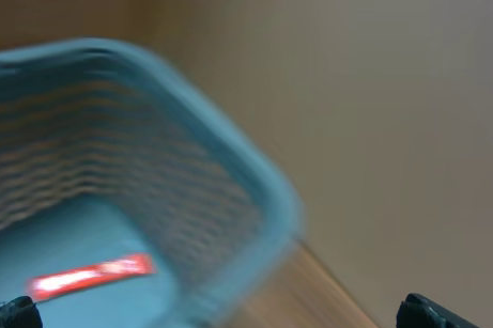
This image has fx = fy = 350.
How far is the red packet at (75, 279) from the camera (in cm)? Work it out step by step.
Physical span: about 16.0 cm
Endpoints: (29, 291), (150, 261)
Span in the image = sqrt((150 - 29)^2 + (291 - 261)^2) = 125 px
Distance = focal length * physical span / span in the image = 350 * 16.0 / 125 = 44.8 cm
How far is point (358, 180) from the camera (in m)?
0.555
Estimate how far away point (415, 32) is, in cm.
42.2
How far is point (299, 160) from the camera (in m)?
0.617
